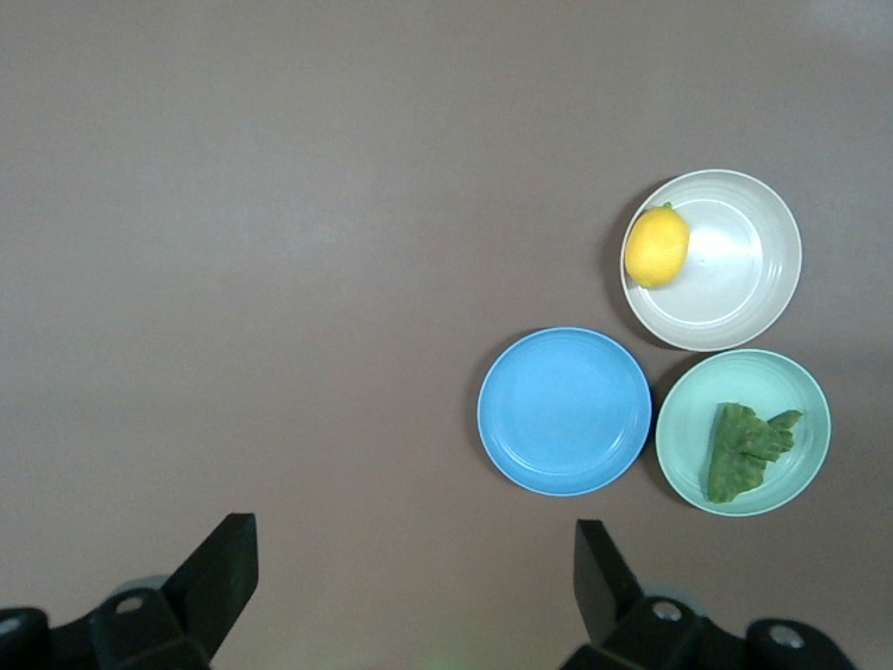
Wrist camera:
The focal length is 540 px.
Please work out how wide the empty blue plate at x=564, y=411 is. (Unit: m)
0.198 metres.
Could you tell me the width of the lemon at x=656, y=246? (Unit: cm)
6.0 centimetres.
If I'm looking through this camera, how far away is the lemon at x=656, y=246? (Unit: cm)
55.6 centimetres.
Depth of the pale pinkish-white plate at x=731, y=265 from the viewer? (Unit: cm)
60.7 centimetres.
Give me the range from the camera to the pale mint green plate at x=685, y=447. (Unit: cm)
63.4 centimetres.
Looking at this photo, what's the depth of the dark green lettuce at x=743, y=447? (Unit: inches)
24.0 inches.
